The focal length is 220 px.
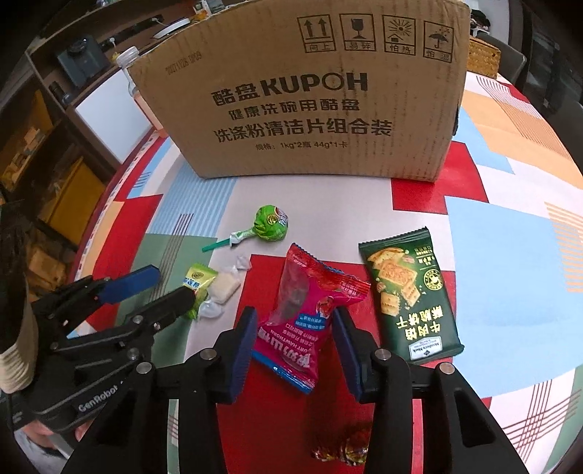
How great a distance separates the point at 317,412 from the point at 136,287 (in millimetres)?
164

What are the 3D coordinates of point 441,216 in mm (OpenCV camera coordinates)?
(115, -27, 148)

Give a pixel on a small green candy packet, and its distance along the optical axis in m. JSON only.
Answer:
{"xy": [199, 279], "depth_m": 0.160}

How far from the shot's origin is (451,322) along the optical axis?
4.19 inches

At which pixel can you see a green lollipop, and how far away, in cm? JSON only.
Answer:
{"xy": [272, 228], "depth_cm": 15.5}

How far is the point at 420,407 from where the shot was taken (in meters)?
0.10

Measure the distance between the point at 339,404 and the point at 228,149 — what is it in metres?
0.21

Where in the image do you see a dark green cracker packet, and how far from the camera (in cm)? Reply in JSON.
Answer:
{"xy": [405, 292], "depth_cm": 12.4}

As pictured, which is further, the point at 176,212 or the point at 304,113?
the point at 176,212

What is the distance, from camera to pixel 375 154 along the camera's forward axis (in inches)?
5.86

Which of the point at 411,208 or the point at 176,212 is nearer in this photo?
the point at 411,208

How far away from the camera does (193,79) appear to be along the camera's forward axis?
0.11m

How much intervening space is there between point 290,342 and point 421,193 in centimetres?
15.2

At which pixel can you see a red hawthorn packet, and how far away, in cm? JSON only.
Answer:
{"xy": [306, 321], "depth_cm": 11.1}

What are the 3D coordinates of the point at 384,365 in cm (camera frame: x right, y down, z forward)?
(3.2, 4.0, 6.7)

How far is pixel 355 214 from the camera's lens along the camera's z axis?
0.17 metres

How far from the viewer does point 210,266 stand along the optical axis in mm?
176

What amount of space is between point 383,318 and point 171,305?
0.434ft

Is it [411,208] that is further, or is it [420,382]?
[411,208]

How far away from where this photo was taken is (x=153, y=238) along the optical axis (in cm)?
21.0

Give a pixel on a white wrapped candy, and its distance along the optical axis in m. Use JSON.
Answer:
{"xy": [224, 286], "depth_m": 0.156}

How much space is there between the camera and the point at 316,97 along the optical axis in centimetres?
11.6

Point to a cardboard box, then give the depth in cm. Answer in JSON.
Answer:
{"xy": [310, 109], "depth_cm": 12.6}
